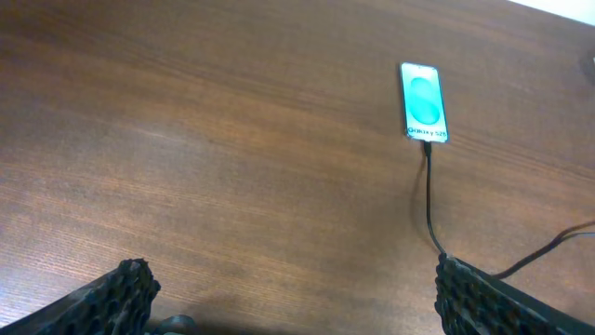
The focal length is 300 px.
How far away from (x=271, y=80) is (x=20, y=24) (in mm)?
362

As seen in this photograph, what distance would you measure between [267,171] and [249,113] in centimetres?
9.4

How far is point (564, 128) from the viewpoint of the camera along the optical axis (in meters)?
0.539

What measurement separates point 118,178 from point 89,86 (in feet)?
0.478

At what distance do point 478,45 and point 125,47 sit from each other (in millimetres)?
628

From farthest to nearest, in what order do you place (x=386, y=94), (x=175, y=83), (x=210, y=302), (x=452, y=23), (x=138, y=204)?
(x=452, y=23) > (x=386, y=94) > (x=175, y=83) > (x=138, y=204) > (x=210, y=302)

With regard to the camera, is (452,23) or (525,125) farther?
(452,23)

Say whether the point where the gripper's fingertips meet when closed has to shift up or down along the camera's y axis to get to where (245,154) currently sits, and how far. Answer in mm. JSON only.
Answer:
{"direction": "up", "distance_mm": 52}

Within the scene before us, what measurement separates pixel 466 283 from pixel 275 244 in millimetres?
306

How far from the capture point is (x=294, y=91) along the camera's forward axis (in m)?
0.466

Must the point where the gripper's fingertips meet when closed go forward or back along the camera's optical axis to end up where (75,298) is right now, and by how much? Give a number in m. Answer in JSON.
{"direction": "back", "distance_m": 0.028}

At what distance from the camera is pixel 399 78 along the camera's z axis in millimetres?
515

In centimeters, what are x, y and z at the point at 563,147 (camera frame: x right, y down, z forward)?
(46.4, -3.6, 52.1)

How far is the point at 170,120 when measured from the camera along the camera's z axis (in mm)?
412

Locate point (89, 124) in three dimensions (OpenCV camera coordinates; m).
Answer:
(-0.272, -0.057, 0.390)

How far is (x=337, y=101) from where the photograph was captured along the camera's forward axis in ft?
1.552

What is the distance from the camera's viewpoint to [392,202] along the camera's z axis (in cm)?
42.3

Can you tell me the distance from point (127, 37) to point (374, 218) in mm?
449

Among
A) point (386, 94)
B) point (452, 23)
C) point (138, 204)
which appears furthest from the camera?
point (452, 23)

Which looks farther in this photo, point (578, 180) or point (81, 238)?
point (578, 180)

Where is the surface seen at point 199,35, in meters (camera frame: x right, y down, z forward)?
(-0.156, -0.209, 0.476)

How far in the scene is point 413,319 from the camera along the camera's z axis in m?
0.369

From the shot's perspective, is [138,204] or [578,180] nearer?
[138,204]

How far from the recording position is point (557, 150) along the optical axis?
51.5 cm

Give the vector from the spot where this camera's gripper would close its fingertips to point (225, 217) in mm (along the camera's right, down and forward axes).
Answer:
(-90, 28, 281)

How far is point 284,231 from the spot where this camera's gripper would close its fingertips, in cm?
29.1

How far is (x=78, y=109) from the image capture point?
395mm
